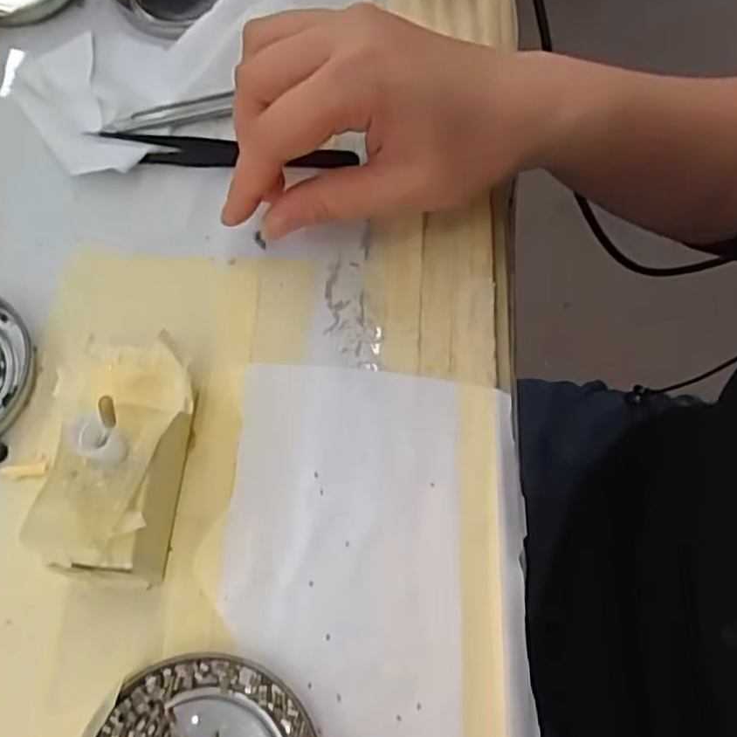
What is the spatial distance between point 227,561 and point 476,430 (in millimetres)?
107

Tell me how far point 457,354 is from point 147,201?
156 mm

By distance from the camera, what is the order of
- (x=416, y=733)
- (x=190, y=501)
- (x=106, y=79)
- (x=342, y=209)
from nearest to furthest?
(x=416, y=733) → (x=190, y=501) → (x=342, y=209) → (x=106, y=79)

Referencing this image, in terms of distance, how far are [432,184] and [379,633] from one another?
6.65 inches

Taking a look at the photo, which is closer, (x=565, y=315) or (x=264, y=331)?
(x=264, y=331)

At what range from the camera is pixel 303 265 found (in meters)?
0.29

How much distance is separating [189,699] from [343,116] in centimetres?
20.9

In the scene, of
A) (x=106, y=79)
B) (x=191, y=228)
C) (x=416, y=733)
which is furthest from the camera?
(x=106, y=79)

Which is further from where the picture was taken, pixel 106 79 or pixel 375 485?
pixel 106 79

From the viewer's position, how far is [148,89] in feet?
1.08

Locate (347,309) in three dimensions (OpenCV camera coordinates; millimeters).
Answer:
(-9, -24, 279)

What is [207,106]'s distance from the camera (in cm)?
32.2

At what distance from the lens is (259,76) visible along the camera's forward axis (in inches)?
10.00

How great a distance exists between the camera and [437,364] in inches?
10.51

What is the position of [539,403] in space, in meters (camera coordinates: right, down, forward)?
(0.118, 0.026, 0.444)

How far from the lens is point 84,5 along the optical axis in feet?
1.18

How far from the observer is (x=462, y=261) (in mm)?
289

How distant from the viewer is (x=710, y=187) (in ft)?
1.06

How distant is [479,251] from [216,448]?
5.61 inches

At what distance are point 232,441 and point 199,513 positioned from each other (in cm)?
3.0

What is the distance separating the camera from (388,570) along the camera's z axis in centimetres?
23.1

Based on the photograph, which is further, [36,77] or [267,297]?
[36,77]

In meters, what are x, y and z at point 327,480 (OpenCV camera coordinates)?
(-0.016, 0.044, 0.246)
